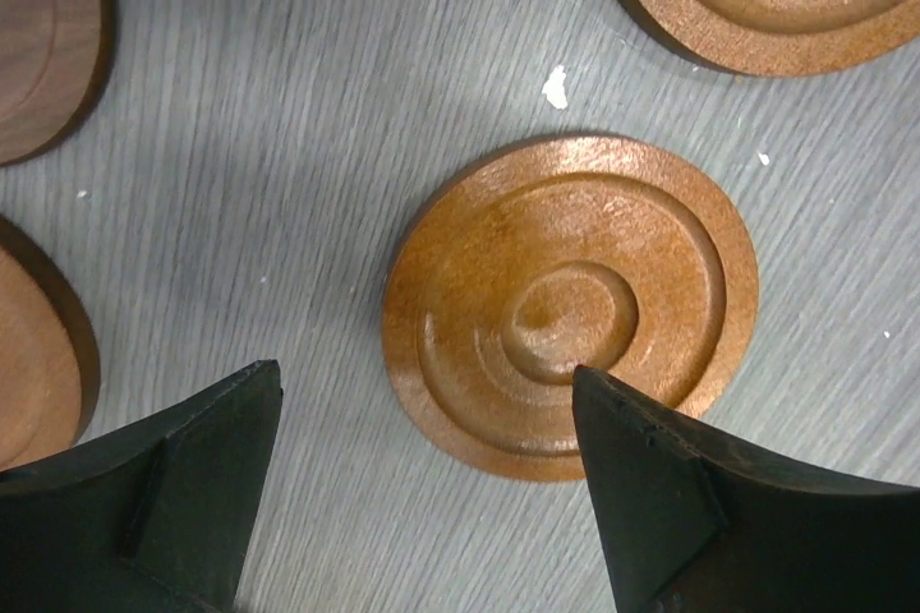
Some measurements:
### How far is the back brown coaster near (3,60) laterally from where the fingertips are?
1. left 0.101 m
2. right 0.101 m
1

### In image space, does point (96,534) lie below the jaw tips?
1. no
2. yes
2

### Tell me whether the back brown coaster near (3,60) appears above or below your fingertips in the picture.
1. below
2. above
2

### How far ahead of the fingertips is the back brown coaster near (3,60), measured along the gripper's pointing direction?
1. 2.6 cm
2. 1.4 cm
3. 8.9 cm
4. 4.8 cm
4

